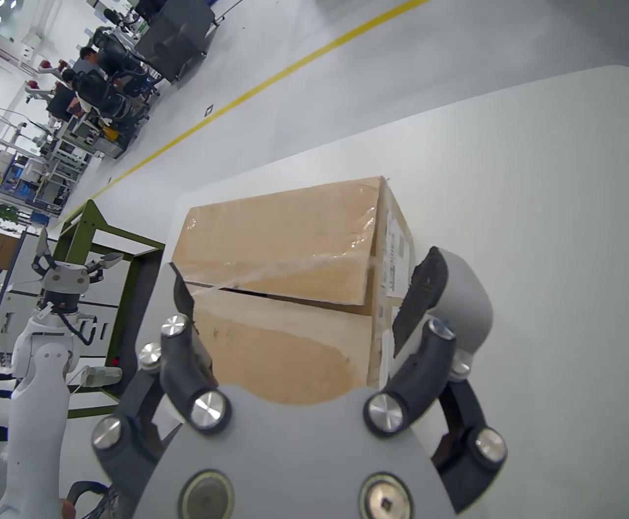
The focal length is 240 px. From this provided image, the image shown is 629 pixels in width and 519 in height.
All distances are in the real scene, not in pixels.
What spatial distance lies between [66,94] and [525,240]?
4.912 meters

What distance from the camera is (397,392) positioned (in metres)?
0.062

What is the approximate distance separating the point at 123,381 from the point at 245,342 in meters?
1.080

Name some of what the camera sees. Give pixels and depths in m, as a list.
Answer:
- pale printed label (392,256): 0.229 m

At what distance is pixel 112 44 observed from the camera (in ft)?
9.189

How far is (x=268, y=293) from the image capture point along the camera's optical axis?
0.789 ft

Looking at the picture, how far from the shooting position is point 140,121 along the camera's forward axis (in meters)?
3.375

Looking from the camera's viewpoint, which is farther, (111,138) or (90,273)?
(111,138)

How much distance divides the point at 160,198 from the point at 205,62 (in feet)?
6.554

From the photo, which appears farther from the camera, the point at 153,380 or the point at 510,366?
the point at 510,366

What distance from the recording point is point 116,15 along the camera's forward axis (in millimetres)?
2633

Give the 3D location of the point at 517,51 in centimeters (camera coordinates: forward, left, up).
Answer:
(88.8, -93.6, 86.6)

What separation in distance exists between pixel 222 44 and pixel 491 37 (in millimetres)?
2971

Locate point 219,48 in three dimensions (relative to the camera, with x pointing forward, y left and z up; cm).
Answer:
(273.7, 104.0, 246.9)

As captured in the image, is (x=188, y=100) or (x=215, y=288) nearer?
(x=215, y=288)

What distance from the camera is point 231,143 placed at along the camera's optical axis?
185.5 centimetres

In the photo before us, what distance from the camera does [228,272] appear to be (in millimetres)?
282

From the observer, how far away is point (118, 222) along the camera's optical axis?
2.608 metres
